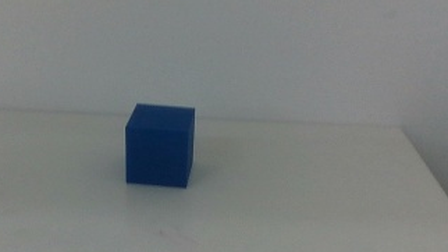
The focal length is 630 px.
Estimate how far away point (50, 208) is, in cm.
47.9
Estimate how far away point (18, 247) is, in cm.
43.3
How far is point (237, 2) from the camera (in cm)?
58.9
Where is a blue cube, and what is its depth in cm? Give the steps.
Pixel: (159, 144)
Edges: (155, 186), (162, 106)
Apparent size = sqrt((162 - 155)^2 + (186 - 106)^2) = 80 px
True size: about 6.8 cm
Distance from the camera = focal length * true size / apparent size = 630 * 6.8 / 80 = 53.5 cm
